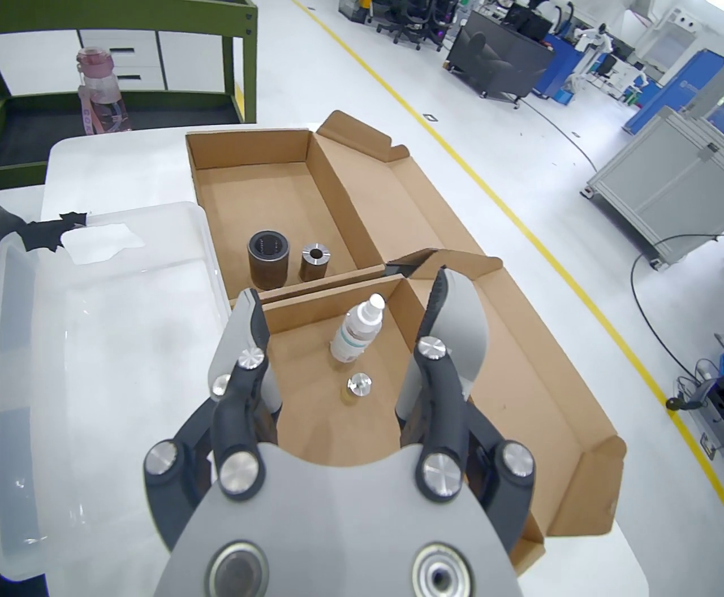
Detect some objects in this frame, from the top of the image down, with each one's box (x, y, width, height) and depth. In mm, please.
- black office chair: [377, 0, 57, 50]; 3074 mm
- black office chair: [425, 0, 33, 52]; 3170 mm
- white drawer cabinet: [80, 29, 86, 61]; 1385 mm
- pink water bottle: [76, 47, 55, 88]; 650 mm
- open cardboard box: [187, 111, 439, 462]; 406 mm
- black metal cylinder: [248, 231, 41, 59]; 359 mm
- small silver metal cylinder: [299, 243, 32, 39]; 386 mm
- white plastic bottle: [330, 293, 55, 70]; 271 mm
- small silver metal cylinder: [342, 373, 30, 32]; 297 mm

